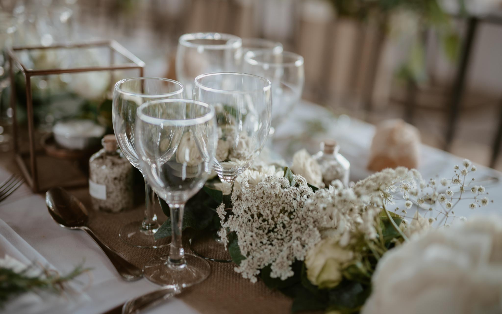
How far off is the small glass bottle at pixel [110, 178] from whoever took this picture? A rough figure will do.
Measured from the camera, the small glass bottle at pixel [110, 178] is 64 cm away.

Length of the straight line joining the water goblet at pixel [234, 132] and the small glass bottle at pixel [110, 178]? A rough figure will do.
The straight-line distance between the water goblet at pixel [234, 132] and the small glass bottle at pixel [110, 178] is 16 cm.

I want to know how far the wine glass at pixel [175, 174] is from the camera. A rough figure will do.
The distance from the camera to the wine glass at pixel [175, 174] comes out to 50 cm.

